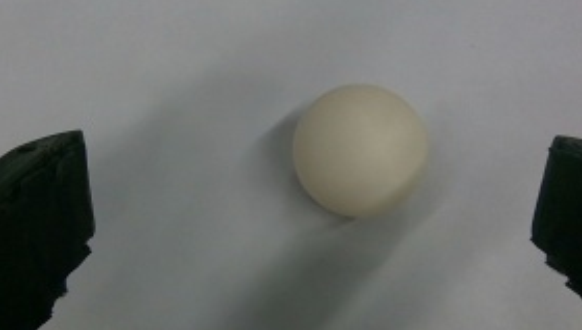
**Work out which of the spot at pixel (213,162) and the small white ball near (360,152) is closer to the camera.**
small white ball near (360,152)

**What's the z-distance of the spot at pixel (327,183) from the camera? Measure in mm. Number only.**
129

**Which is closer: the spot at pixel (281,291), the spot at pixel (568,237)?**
spot at pixel (568,237)

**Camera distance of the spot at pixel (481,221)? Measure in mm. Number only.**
154

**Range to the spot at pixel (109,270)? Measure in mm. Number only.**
147

